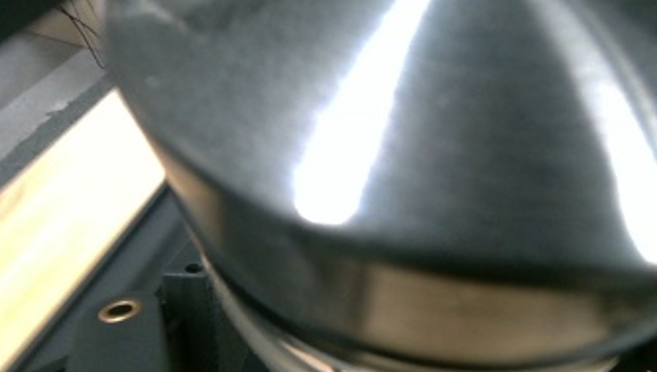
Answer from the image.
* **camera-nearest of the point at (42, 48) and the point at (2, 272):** the point at (2, 272)
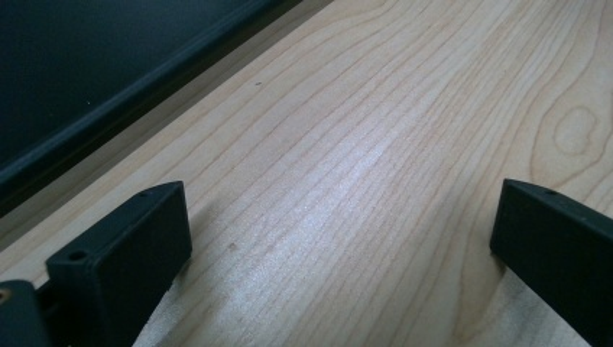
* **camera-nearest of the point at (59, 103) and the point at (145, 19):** the point at (59, 103)
